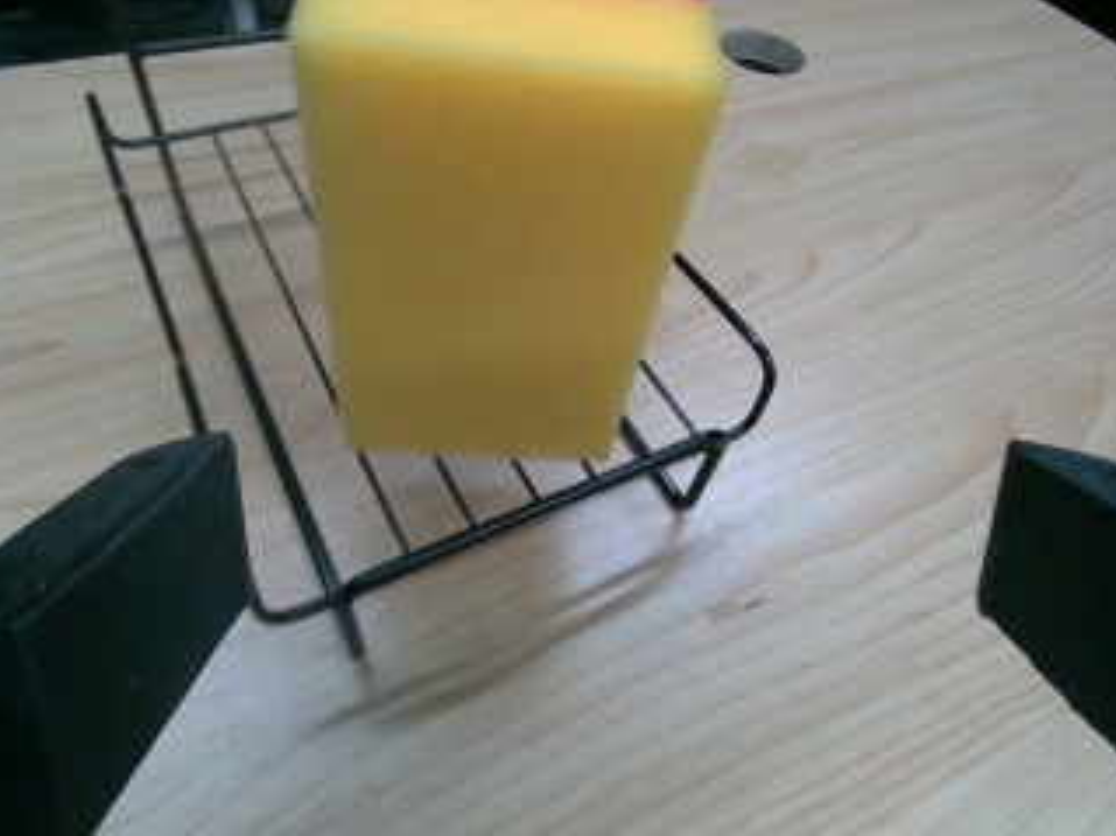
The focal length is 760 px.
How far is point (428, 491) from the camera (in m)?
0.232
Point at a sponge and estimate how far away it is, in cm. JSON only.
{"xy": [502, 222], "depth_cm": 13.7}
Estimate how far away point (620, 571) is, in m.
0.223
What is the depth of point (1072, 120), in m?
0.421
